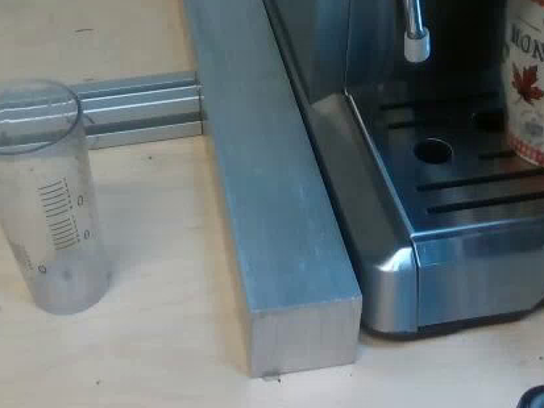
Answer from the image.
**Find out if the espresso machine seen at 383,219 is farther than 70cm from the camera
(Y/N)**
N

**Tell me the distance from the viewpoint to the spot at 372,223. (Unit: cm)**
36.9cm

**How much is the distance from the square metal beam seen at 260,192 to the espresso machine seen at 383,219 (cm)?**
6.1cm

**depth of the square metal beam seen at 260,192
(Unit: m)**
0.388m

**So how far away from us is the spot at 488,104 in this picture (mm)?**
427mm

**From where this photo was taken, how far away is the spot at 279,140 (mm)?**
413mm

